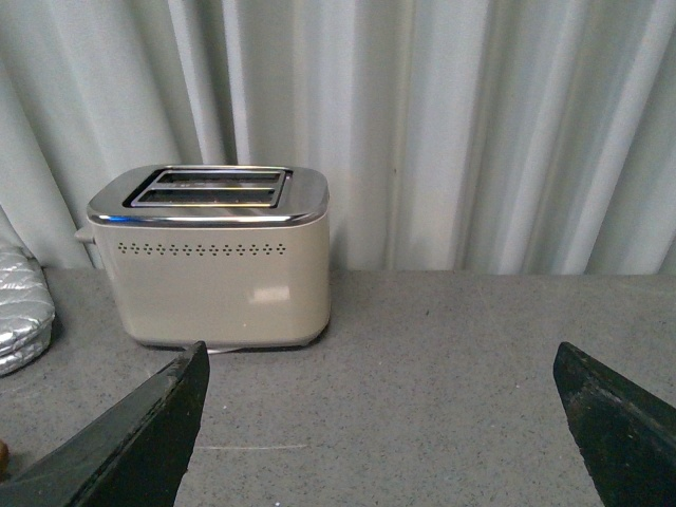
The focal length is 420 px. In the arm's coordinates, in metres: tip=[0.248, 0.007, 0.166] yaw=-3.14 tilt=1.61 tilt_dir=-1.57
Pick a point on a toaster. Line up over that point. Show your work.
Toaster: pixel (214, 250)
Where the gripper would land: below the picture
Offset right in the picture ≈ -0.136 m
Offset up in the picture ≈ 0.296 m
Picture right, in the arm's axes = (cos(yaw), sin(yaw)) = (cos(-3.14), sin(-3.14)) = (-1.000, -0.002)
Picture up, in the arm's axes = (-sin(yaw), cos(yaw)) = (0.002, -1.000)
Move = offset right × picture right + offset up × picture up = -0.136 × (-1.000, -0.002) + 0.296 × (0.002, -1.000) = (0.137, -0.296) m
Goal = tip + move = (0.248, 0.007) + (0.137, -0.296) = (0.385, -0.289) m
Distance to move = √(0.137² + (-0.296)²) = 0.326 m
Lined up before moving (within 0.02 m)? 0.326 ≥ 0.02, so no
